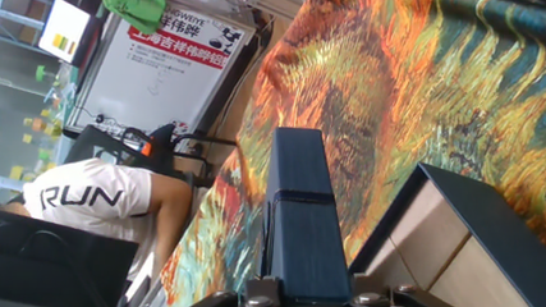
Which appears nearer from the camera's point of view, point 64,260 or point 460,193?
point 460,193

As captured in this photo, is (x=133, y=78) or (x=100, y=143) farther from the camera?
(x=133, y=78)

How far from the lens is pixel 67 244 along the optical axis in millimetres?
1293

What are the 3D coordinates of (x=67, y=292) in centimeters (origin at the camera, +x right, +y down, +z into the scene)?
(-42.9, 29.0, 127.8)

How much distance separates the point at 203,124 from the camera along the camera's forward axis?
11.602 ft

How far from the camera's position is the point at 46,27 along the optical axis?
3.21 meters

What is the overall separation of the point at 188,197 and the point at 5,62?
2.72 m

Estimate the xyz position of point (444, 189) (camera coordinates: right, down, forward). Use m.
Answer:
(0.112, 0.024, 0.371)

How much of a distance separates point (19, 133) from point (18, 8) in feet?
2.98

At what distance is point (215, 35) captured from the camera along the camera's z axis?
3.17m

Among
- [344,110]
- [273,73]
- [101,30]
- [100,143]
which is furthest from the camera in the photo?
[101,30]

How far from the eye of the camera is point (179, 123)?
349.6 centimetres

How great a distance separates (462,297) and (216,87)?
10.213 ft

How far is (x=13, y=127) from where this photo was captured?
12.568 feet

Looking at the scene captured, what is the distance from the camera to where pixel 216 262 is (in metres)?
0.84

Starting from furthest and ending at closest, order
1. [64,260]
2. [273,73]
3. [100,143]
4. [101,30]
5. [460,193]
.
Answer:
[101,30], [100,143], [64,260], [273,73], [460,193]

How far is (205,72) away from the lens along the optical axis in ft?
10.88

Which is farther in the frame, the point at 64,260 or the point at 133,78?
the point at 133,78

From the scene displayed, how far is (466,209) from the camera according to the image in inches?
14.09

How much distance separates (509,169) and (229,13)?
2813 mm

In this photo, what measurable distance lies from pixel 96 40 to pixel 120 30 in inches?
8.41

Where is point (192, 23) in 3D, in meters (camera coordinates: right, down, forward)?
(-0.424, -0.687, 3.078)

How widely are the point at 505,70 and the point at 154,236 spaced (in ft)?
4.56
